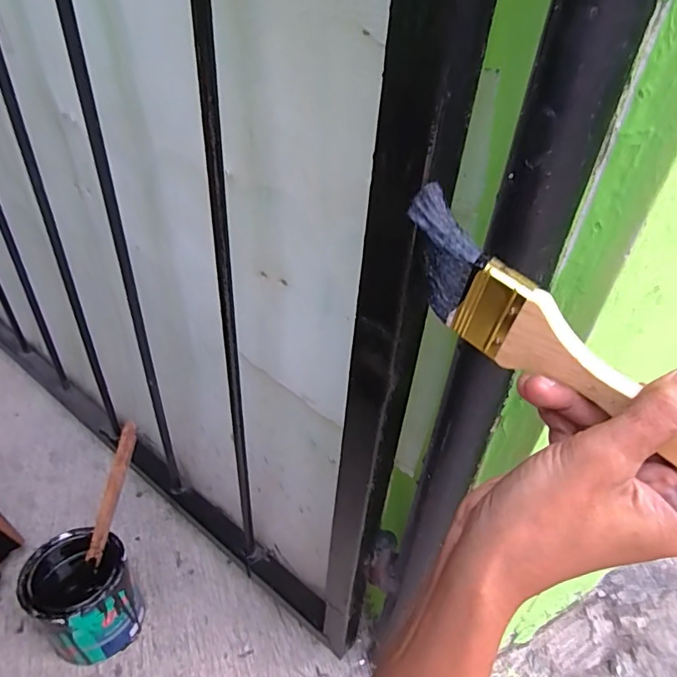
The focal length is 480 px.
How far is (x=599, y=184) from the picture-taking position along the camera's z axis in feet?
0.73

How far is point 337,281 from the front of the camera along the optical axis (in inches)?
14.54

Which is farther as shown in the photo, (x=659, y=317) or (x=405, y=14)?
(x=659, y=317)

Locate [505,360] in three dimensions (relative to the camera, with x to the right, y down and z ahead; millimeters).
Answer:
(80, 11, 224)

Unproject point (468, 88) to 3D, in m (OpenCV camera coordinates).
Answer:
(0.055, -0.104, 0.205)

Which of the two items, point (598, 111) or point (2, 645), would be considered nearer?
point (598, 111)

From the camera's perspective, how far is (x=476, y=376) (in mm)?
294

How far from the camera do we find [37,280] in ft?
2.61

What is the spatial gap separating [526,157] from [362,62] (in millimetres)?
106

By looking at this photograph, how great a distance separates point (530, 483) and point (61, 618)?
1.741 feet

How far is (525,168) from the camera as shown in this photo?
0.723 ft

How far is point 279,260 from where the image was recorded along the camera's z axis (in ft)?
1.29

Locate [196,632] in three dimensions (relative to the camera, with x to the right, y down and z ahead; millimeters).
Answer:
(-181, 378, 590)

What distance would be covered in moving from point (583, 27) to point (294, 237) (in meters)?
0.23

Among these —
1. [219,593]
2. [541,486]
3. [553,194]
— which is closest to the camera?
[541,486]

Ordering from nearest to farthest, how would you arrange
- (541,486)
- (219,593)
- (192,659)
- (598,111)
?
(541,486) < (598,111) < (192,659) < (219,593)

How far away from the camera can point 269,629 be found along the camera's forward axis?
0.61 m

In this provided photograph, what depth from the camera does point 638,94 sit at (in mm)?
199

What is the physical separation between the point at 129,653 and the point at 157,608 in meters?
0.06

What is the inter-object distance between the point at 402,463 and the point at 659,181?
0.853ft

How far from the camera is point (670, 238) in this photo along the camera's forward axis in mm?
220

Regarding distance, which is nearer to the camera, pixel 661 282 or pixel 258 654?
pixel 661 282

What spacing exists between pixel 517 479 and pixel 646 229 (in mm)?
126
